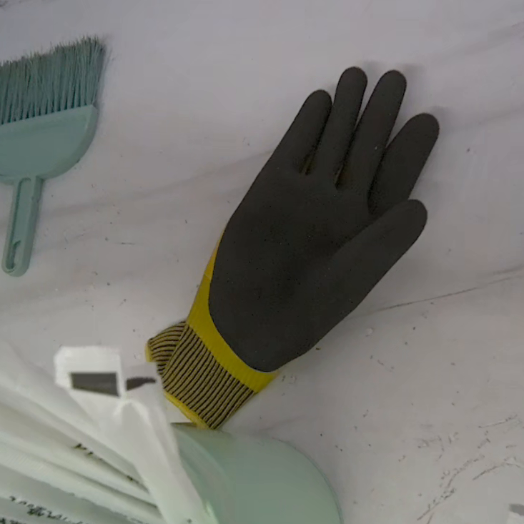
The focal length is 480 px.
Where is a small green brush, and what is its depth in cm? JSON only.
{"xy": [41, 87], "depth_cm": 41.9}
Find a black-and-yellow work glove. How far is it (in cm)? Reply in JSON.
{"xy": [327, 221], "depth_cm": 29.3}
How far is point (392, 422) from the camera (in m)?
0.27
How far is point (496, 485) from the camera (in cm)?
25.2
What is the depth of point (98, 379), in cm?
9.3
